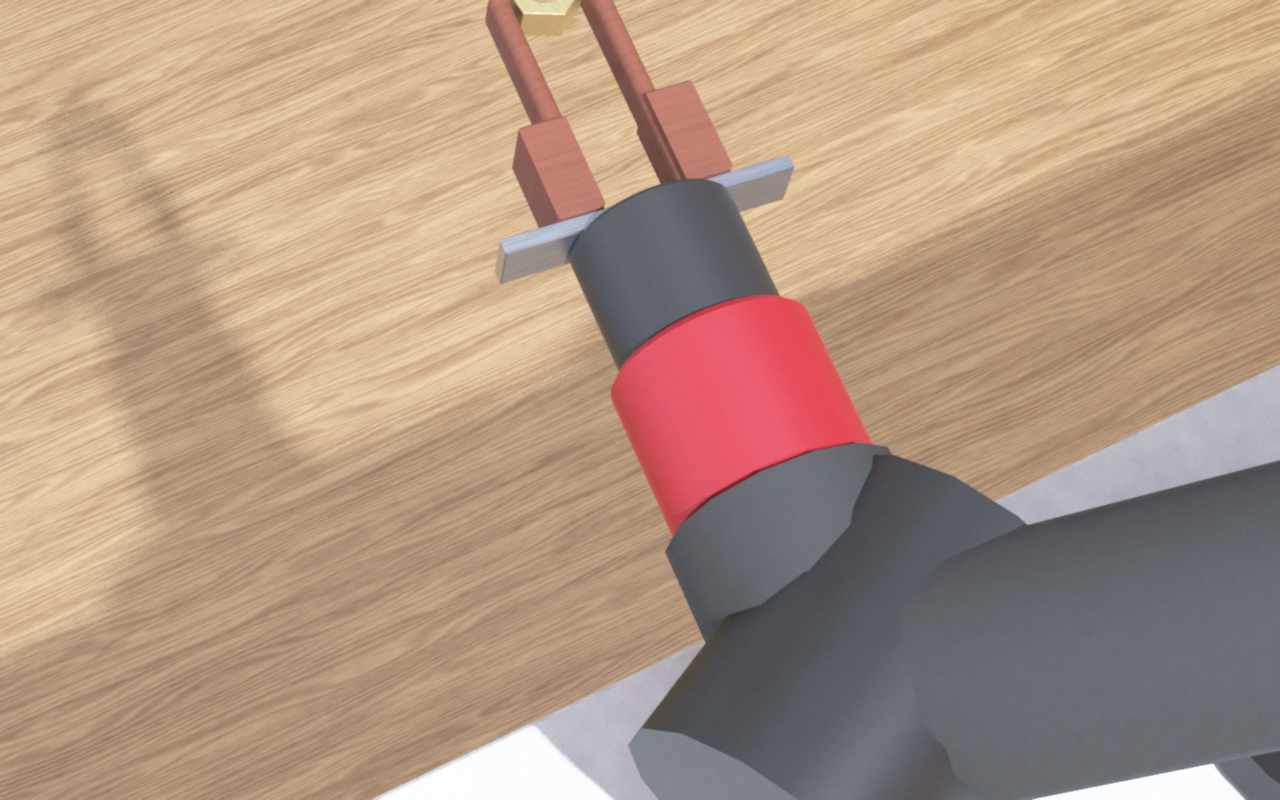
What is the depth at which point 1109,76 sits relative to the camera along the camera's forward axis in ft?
6.95

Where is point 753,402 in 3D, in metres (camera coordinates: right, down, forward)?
(0.036, 0.001, 0.816)

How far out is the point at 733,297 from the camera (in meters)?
0.84

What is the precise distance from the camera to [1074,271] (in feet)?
6.66

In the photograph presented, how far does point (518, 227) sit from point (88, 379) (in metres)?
0.35

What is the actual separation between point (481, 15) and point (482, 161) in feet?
0.47

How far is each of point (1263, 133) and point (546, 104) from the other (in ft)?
4.34

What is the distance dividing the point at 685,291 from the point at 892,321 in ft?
3.89

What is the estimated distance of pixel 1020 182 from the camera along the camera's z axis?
2.07 meters

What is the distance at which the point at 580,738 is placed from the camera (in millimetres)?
909

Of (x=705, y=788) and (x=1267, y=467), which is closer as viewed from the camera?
(x=1267, y=467)

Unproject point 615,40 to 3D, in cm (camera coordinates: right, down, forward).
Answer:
(-0.9, -12.5, 90.3)

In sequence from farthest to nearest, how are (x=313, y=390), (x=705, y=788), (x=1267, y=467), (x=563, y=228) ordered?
(x=313, y=390) > (x=563, y=228) > (x=705, y=788) > (x=1267, y=467)

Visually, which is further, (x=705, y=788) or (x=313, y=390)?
(x=313, y=390)

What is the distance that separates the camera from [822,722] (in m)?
0.76

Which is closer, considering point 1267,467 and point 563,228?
point 1267,467

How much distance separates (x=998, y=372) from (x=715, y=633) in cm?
122.0

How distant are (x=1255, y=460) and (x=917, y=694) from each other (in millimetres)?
253

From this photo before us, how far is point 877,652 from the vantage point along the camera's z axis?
0.77 m

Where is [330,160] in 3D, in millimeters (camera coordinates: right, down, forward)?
(-249, -193, 2084)

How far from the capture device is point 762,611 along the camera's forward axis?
78.9 centimetres

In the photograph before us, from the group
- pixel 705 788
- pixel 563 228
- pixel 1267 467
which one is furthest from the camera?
pixel 563 228

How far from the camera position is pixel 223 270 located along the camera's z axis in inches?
80.17
